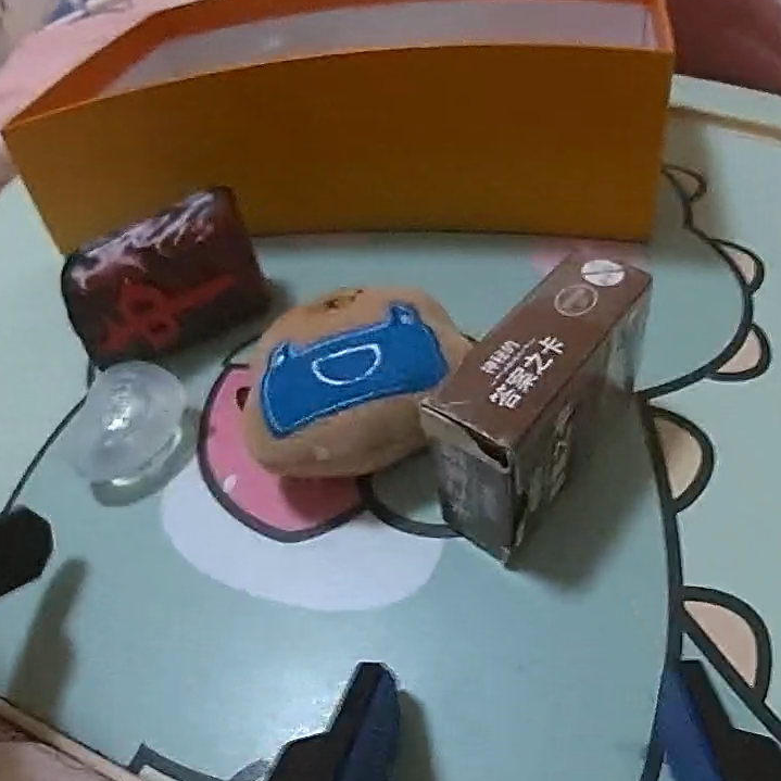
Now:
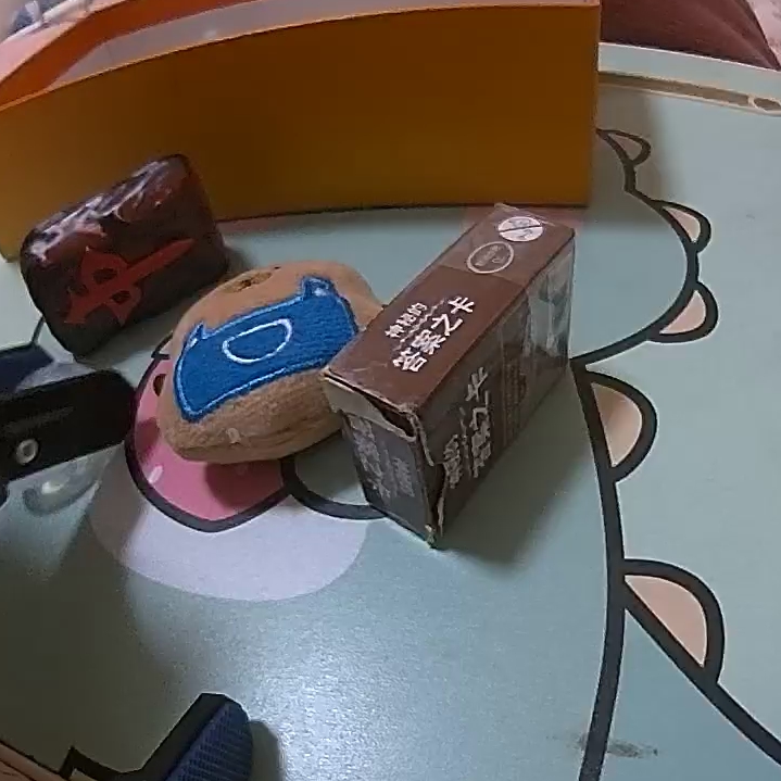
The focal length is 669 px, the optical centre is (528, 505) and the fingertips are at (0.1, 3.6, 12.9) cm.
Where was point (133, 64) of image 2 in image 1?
[196, 77]
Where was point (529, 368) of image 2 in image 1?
[603, 403]
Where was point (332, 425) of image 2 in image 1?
[414, 447]
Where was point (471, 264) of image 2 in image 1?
[558, 306]
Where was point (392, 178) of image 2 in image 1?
[459, 203]
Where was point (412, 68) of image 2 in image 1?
[486, 102]
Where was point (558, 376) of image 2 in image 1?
[624, 409]
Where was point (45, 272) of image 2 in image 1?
[83, 298]
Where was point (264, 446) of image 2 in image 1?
[348, 464]
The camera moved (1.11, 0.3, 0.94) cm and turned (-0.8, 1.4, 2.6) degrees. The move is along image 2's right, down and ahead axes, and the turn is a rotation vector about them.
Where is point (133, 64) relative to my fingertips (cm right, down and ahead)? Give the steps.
In image 1: (196, 77)
Lens distortion: too large to triangulate
Depth ~ 13.8 cm
Right of the camera ~ -11.5 cm
Down from the camera ~ -12.9 cm
From the fingertips = (right, down, depth) - fingertips = (-11.5, -12.9, 13.8) - (0.1, 3.6, 12.9) = (-11.6, -16.5, 0.9) cm
Between the fingers? no
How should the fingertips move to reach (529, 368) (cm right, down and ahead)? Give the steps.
In image 1: (603, 403)
Lens distortion: small
Corrected for the turn = (603, 403) rotated by (0.8, -1.4, -2.6) degrees = (582, 391)
Parallax in x = 582 - 529 = 53 px
Pixels from centre = 582 - 528 = 54 px
Depth = (focal length * move right - pixels from centre * move ahead) / parallax = (669 * 1.11 - 54 * 0.94) / 53 = (742.59 - 50.76) / 53 = 691.83 / 53 = 13.1 cm
Right of the camera = (x - centre x) * depth / focal length = (529 - 528) * 13.1 / 669 = 0.0 cm
Down from the camera = (y - centre y) * depth / focal length = (368 - 505) * 13.1 / 669 = -2.7 cm
From the fingertips = (right, down, depth) - fingertips = (0.0, -2.7, 13.1) - (0.1, 3.6, 12.9) = (-0.1, -6.3, 0.2) cm
Between the fingers? no
